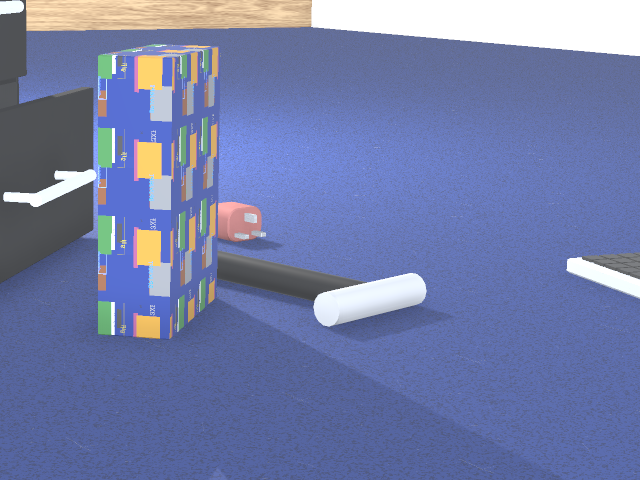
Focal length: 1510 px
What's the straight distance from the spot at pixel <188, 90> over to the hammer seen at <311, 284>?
20.7 cm
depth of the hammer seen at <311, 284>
124.7 cm
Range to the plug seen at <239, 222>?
150.7 cm
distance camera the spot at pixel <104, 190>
111.5 cm
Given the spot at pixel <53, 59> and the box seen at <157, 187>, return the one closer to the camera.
the box seen at <157, 187>
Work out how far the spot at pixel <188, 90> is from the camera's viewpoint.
113.7 cm
